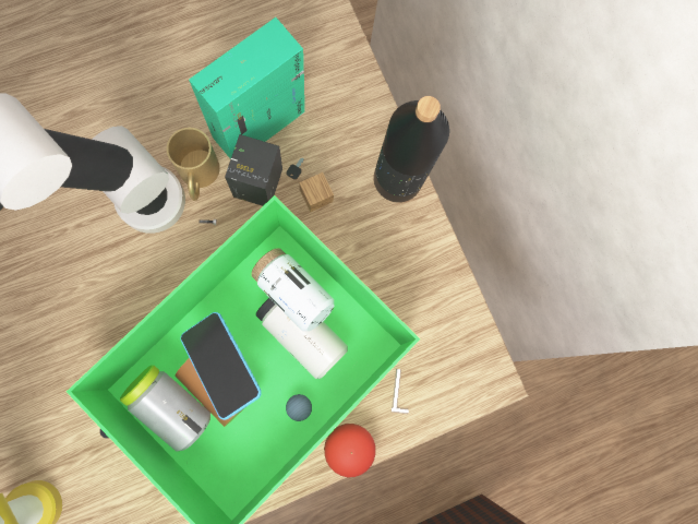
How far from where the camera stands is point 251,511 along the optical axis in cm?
89.0

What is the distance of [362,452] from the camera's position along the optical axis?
3.300 feet

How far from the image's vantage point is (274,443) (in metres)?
1.069

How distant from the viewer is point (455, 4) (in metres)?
1.335

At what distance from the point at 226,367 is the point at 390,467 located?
1.120 m

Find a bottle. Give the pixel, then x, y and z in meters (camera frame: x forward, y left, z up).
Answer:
(410,149), at (0.915, -0.086, 0.158)

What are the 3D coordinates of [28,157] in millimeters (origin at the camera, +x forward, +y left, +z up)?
(687, 336, 109)

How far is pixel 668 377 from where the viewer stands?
203.9cm

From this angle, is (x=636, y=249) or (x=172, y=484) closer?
(x=172, y=484)

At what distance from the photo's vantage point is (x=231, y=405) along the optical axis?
951mm

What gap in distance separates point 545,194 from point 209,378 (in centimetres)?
73.0

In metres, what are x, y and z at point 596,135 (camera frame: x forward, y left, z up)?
(1.029, -0.388, 0.198)

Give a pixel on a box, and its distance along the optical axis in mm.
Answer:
[253,87], 943 mm

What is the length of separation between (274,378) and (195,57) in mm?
590

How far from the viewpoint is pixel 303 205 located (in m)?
1.145

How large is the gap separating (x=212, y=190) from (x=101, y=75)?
290 millimetres

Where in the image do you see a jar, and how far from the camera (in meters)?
(292, 289), 0.978 meters

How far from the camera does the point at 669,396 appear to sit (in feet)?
6.656

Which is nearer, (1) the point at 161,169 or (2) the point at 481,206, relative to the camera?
(1) the point at 161,169
